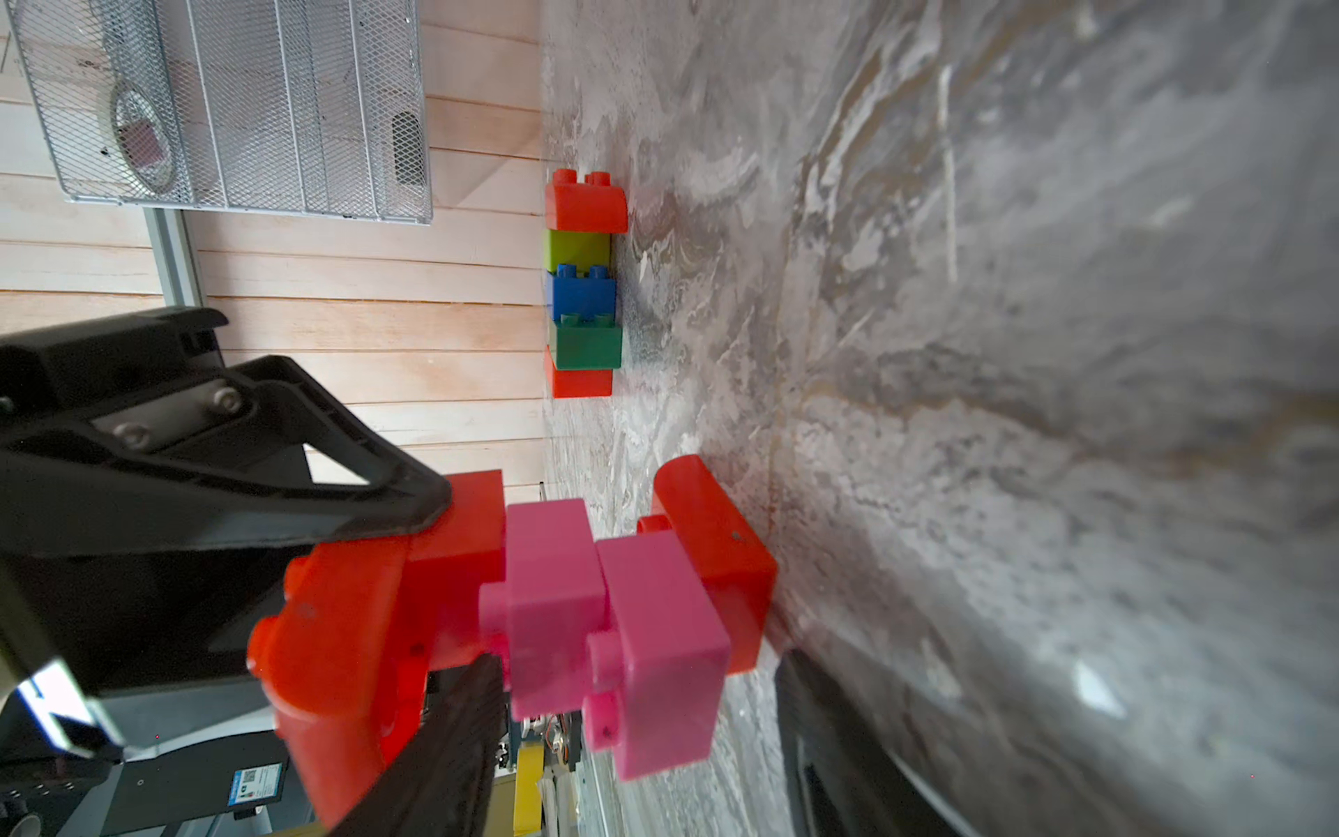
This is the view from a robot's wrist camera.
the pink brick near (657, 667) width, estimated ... 2.5 centimeters.
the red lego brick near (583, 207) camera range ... 20.8 centimeters.
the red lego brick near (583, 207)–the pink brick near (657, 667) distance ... 18.1 centimeters.
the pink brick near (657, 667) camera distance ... 8.2 centimeters.
